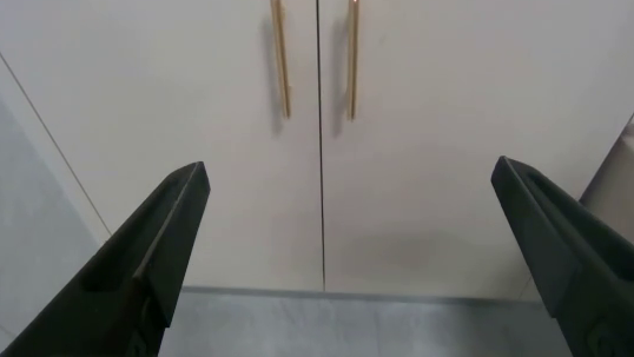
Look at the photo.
Work out how far pixel [542, 81] is from the camera's viewpoint. [m] Answer in JSON.
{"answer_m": 0.439}
What's the length of the vector from pixel [514, 301] to pixel [424, 218]? [m] Answer in JSON.
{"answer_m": 0.416}
Pixel [514, 301] vs pixel [233, 30]: how much deeper into the scene is the first? [m] Answer in JSON.
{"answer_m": 0.428}
Relative to pixel [508, 31], how far back does pixel [424, 218] sit? [m] Answer in JSON.
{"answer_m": 0.195}
What's the distance from my viewpoint to pixel [72, 243]? [m] Answer in JSON.
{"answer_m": 0.599}
